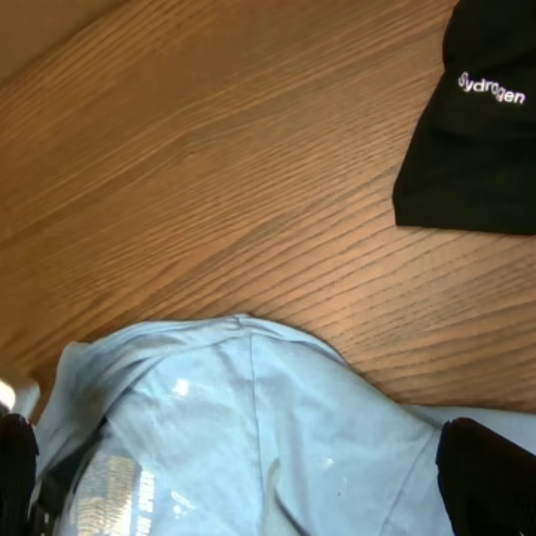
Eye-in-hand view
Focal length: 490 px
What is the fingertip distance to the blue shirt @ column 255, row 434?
roughly 29.9 centimetres

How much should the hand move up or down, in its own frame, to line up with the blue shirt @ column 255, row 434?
20.5 centimetres down

